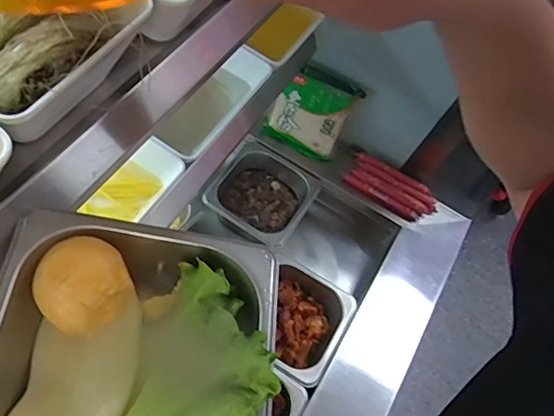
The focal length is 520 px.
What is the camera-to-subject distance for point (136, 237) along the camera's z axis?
345 millimetres

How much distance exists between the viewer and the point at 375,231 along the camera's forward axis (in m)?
1.024

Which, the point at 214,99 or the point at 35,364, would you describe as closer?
the point at 35,364

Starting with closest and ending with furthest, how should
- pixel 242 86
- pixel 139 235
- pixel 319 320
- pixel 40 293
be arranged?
pixel 40 293, pixel 139 235, pixel 242 86, pixel 319 320

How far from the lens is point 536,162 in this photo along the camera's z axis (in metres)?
0.412

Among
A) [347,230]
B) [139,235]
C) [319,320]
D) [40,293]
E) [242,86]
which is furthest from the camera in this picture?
[347,230]

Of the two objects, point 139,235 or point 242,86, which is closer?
point 139,235

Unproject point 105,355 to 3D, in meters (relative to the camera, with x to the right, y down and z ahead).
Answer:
(-0.111, 0.095, 0.329)

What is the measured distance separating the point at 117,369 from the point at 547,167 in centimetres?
34.1

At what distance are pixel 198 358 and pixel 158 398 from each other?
0.109ft

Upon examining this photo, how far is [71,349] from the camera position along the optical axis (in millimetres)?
332

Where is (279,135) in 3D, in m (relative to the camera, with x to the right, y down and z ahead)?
(0.003, -0.139, 1.008)

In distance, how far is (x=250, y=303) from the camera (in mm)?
345

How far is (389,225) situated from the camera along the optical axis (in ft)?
3.260

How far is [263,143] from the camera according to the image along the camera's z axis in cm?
100.7

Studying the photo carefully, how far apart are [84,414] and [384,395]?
61.4 centimetres

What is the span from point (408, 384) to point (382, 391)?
0.950 metres

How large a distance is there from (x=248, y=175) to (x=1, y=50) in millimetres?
721

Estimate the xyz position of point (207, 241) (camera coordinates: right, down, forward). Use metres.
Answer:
(-0.048, 0.023, 0.354)

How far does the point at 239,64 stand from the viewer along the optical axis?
0.706m

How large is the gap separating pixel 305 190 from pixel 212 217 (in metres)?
0.193

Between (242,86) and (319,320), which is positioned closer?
(242,86)

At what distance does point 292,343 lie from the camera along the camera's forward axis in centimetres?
84.5
